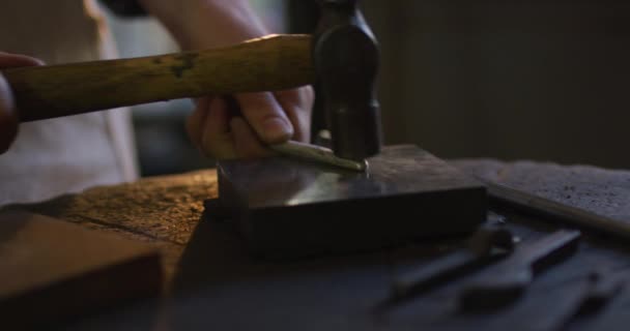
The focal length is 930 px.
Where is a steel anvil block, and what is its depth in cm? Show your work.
Pixel: (348, 203)
Opposite edges: (222, 207), (485, 199)
Size in the image = √((485 - 222)² + (207 - 199)²) = 263 px
Physical size ≈ 15.6 cm
Distance = focal length × physical size / size in the image = 930 × 15.6 / 263 = 55.2 cm
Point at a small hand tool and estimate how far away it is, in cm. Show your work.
Pixel: (456, 263)
Opposite edges: (391, 300), (511, 235)
Size in the image = √((511 - 391)² + (300 - 235)²) = 136 px
Physical size ≈ 7.4 cm
Distance = focal length × physical size / size in the image = 930 × 7.4 / 136 = 50.6 cm
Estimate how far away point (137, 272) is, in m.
0.50
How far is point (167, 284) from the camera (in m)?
0.52
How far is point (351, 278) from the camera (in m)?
0.51
